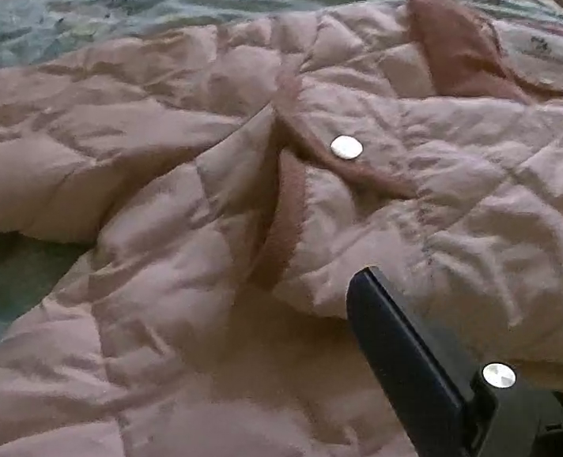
the point at x=537, y=114 z distance from camera: 27.4 cm.
camera range to the point at x=154, y=163: 25.9 cm.
closer one (the point at x=92, y=453, the point at x=317, y=127): The point at x=92, y=453.
distance the point at x=477, y=5 to the point at x=317, y=127: 28.9 cm.
